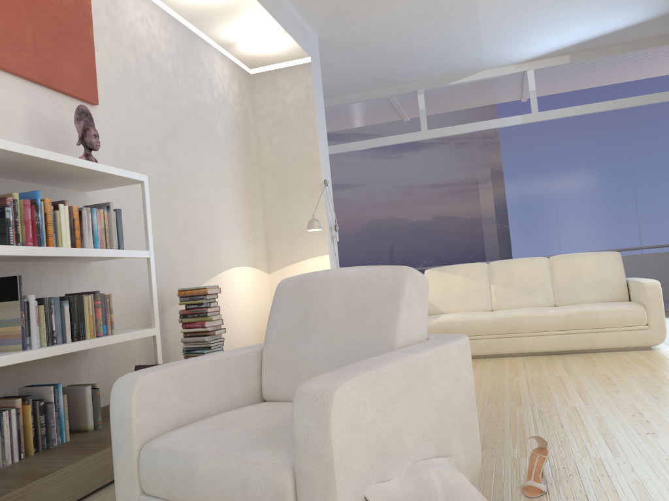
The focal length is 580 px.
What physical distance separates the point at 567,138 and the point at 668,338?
351 centimetres

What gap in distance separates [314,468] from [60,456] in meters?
1.66

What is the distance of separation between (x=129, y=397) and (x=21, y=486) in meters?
0.73

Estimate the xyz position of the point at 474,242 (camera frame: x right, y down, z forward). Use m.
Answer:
(3.55, -0.19, 14.68)

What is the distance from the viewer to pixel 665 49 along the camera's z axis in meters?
7.81

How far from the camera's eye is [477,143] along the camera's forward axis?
826 cm

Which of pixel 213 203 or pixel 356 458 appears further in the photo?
pixel 213 203

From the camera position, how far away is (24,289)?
3120mm

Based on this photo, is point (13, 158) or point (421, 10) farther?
point (421, 10)

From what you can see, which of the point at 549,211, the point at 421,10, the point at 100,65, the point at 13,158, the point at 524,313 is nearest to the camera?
the point at 13,158

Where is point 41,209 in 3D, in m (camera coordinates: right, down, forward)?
(-1.41, -0.20, 2.78)

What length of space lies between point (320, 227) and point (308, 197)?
31.3 inches

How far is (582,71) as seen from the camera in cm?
841

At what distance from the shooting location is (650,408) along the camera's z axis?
118 inches

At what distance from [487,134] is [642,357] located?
453 cm

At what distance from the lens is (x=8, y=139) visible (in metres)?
3.13

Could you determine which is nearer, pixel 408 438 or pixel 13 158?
pixel 408 438

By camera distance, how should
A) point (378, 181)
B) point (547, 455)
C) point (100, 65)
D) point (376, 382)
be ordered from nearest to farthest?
point (376, 382) < point (547, 455) < point (100, 65) < point (378, 181)

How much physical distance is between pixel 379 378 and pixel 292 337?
71 centimetres

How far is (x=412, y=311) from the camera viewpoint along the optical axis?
6.51ft

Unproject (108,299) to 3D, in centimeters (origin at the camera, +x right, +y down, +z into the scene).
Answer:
(-124, 27, 316)

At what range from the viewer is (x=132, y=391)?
182 centimetres

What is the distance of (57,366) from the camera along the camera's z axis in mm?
3290
